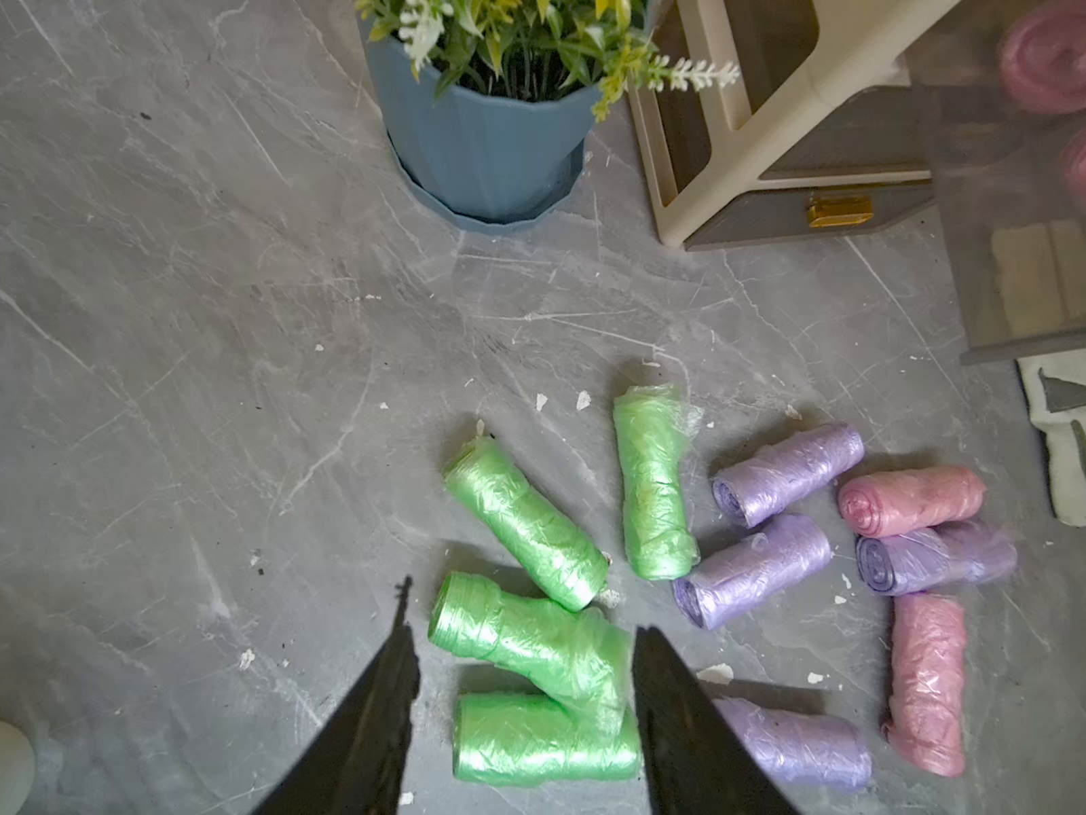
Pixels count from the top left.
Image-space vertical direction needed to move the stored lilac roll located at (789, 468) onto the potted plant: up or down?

Up

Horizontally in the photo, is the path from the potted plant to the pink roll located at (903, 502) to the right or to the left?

Right

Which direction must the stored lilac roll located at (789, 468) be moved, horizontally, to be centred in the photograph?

Left

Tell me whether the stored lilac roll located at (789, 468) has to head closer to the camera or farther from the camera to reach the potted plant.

Closer

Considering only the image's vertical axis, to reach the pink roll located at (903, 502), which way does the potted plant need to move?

Down

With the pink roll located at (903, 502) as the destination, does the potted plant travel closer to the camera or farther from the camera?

Farther

